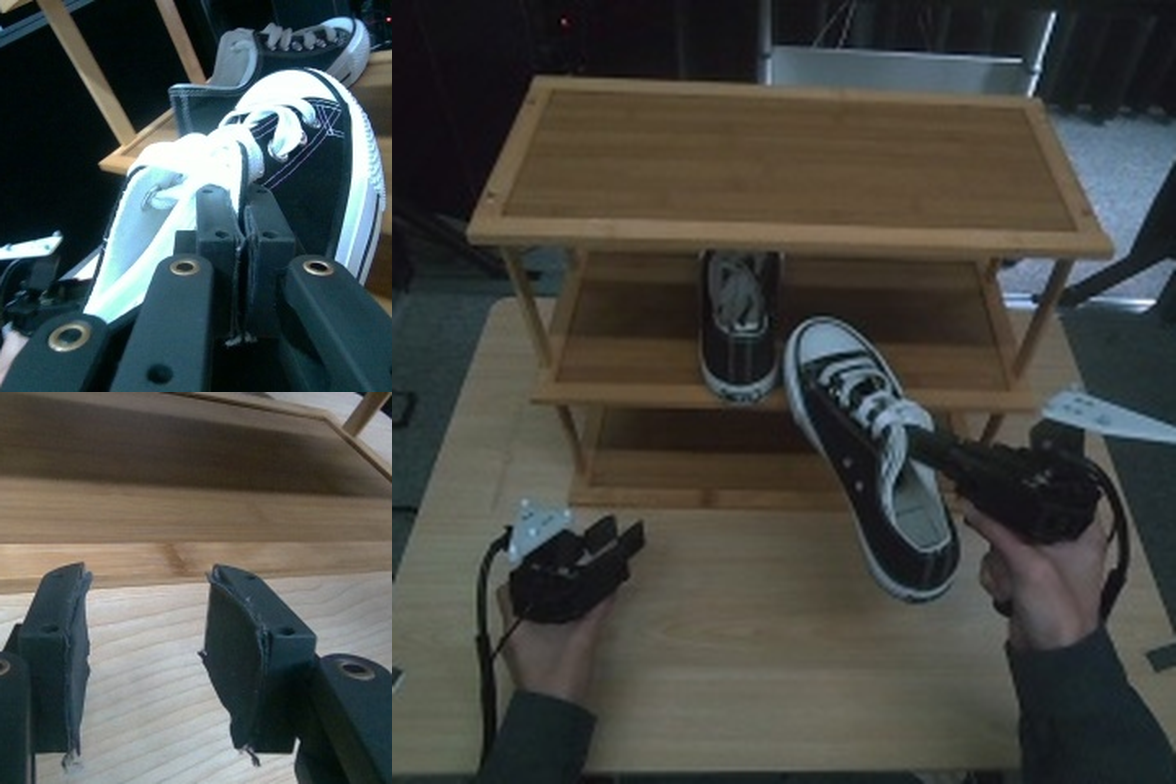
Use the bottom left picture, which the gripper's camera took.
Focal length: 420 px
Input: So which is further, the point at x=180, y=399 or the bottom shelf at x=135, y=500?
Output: The point at x=180, y=399.
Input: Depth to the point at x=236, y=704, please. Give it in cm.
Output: 9.1 centimeters.
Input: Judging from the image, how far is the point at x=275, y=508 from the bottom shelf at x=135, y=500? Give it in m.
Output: 0.111 meters.
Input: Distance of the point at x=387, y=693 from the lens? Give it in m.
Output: 0.072 meters.
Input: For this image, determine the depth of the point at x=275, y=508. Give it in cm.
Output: 31.2 centimeters.
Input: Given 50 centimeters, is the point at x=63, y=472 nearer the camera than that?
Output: Yes.
